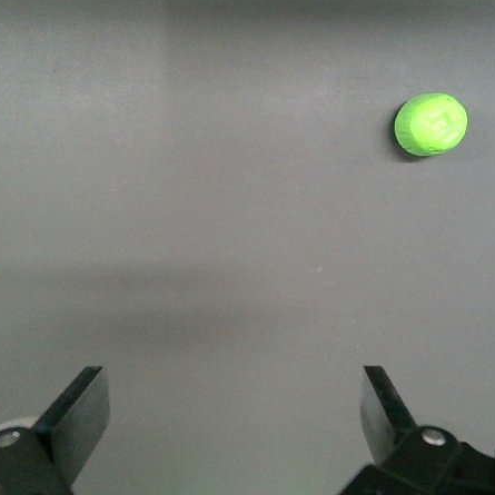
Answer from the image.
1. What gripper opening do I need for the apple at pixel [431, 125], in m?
0.080 metres
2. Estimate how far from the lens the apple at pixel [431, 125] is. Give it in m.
0.470 metres
